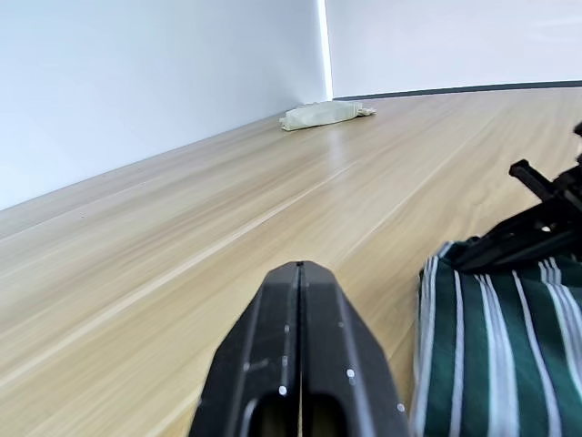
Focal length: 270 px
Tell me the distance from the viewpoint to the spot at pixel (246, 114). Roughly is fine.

The depth is 78 centimetres.

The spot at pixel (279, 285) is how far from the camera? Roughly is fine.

Close to 7 centimetres.

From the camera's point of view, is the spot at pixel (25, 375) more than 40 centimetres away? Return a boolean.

false

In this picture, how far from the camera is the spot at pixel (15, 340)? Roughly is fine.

Roughly 23 centimetres from the viewpoint.

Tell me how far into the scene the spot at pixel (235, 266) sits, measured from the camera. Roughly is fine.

About 26 centimetres.

